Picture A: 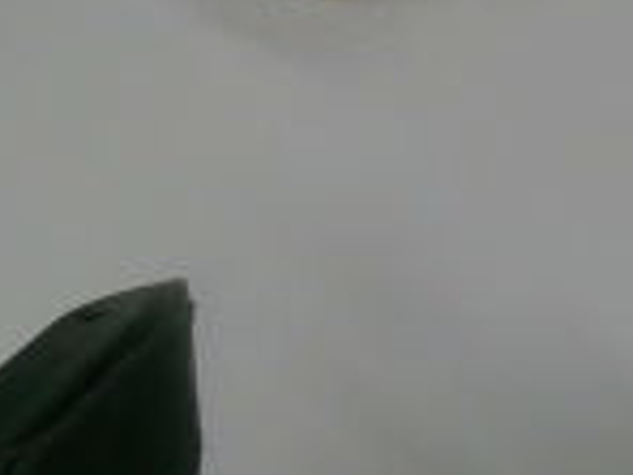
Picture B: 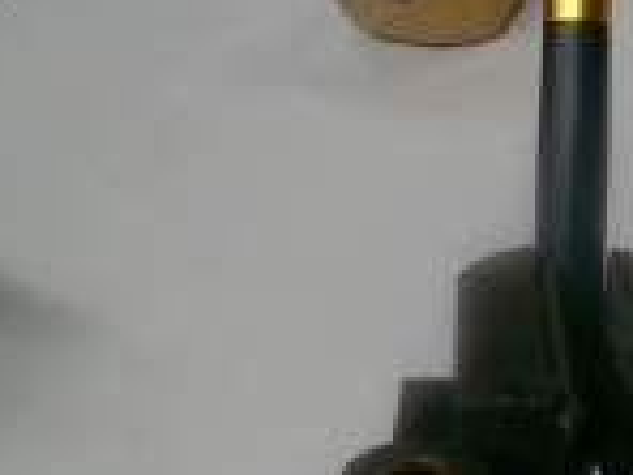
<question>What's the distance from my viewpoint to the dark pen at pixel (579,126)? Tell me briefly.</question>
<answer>Depth: 84 mm.</answer>
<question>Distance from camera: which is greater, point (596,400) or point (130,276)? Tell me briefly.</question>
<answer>Point (130,276) lies farther out.</answer>
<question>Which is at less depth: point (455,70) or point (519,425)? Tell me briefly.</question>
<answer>Point (519,425), it seems.</answer>
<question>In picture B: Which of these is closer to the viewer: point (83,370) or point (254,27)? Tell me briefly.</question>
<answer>Point (83,370) is in front.</answer>
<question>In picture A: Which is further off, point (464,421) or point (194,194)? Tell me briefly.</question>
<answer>Point (194,194), I'd say.</answer>
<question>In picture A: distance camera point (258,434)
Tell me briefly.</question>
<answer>Close to 239 mm.</answer>
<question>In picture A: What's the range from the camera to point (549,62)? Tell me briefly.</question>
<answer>Depth: 309 mm.</answer>
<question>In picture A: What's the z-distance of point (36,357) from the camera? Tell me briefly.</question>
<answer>83 mm or so.</answer>
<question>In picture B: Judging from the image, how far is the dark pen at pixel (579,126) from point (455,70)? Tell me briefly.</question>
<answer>About 252 mm.</answer>
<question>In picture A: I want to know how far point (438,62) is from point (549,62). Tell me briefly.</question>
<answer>The distance is about 37 mm.</answer>
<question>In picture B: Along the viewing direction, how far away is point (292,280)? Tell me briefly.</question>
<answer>It's about 307 mm away.</answer>
